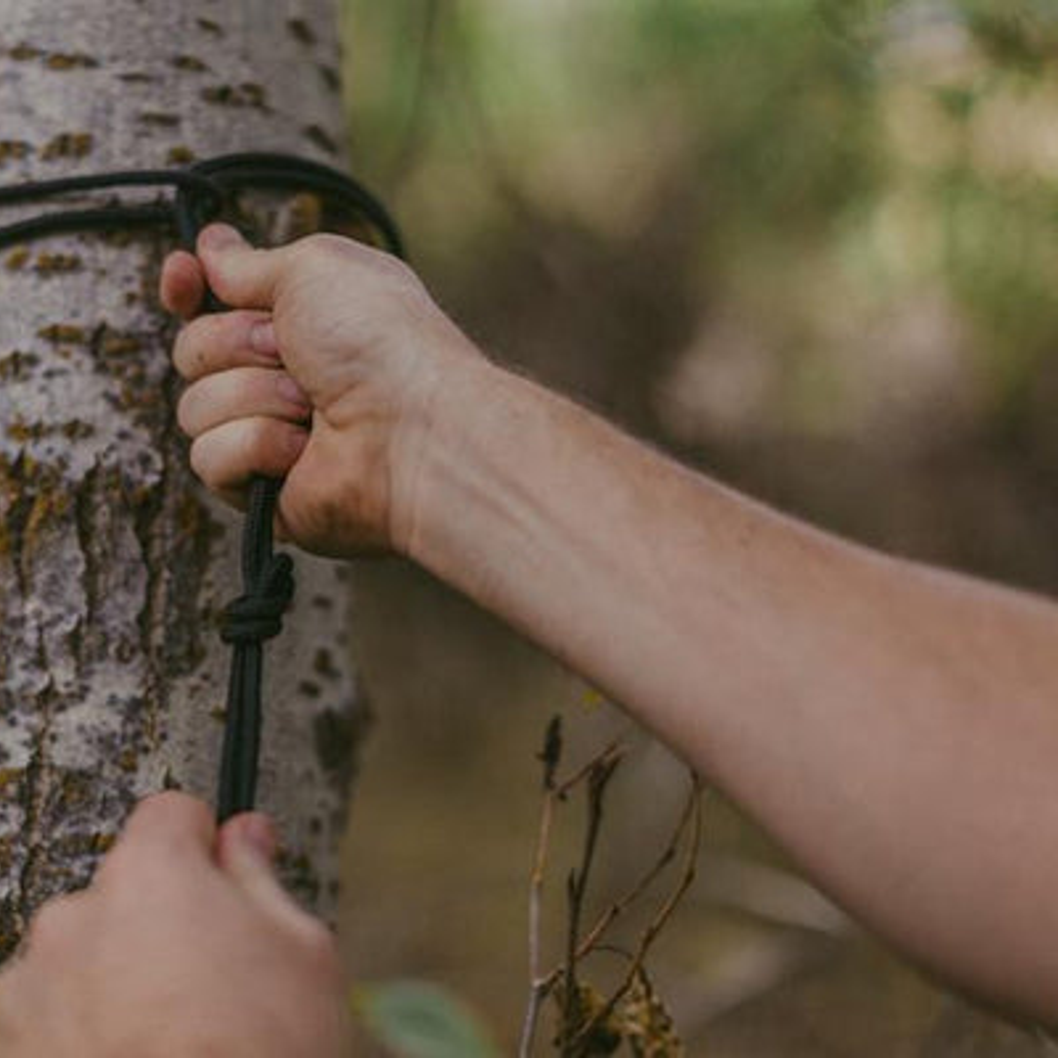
Can you tell how far the black rope seen at (117, 215) is from the camera? About 21.1 inches from the camera.
